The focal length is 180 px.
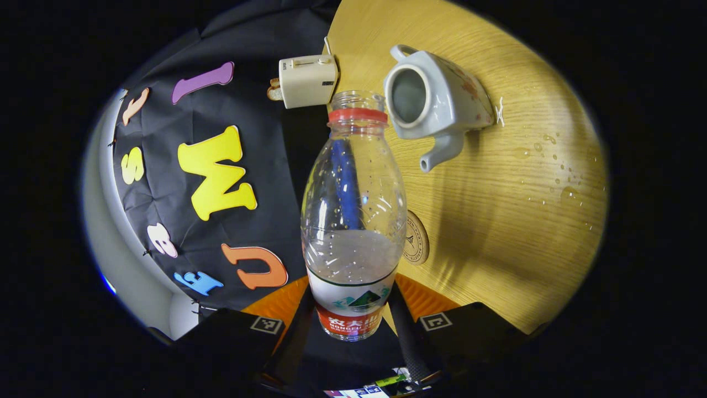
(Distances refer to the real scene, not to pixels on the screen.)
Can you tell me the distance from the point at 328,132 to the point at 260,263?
0.64 m

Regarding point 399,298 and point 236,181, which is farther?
point 236,181

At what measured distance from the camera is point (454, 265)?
0.18 meters

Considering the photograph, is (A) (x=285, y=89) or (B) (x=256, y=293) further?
(B) (x=256, y=293)

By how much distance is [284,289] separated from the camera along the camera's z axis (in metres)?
0.10

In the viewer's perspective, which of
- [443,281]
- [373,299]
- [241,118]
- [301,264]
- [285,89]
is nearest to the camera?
[373,299]

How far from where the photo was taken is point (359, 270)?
84mm

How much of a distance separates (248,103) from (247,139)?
0.538ft

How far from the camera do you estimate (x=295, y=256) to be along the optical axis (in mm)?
635

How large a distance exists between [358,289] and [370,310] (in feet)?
0.10

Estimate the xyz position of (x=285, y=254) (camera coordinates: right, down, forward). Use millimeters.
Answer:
(-259, 224, 624)

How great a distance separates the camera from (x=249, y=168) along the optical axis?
1.712ft

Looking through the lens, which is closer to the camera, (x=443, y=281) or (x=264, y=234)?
(x=443, y=281)

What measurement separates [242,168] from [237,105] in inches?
11.03

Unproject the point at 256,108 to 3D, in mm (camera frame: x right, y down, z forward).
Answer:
(-345, -387, 474)

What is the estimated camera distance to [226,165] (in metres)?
0.50

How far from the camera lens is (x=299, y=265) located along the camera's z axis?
0.65 m

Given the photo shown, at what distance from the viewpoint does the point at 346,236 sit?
0.265 ft

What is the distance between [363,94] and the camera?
0.247ft

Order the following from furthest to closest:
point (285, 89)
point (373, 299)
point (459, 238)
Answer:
point (285, 89), point (459, 238), point (373, 299)

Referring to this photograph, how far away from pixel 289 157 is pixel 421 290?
0.57m

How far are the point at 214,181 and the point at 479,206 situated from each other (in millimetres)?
723

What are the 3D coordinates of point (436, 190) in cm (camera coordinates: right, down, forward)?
(9.7, -1.6, 18.7)
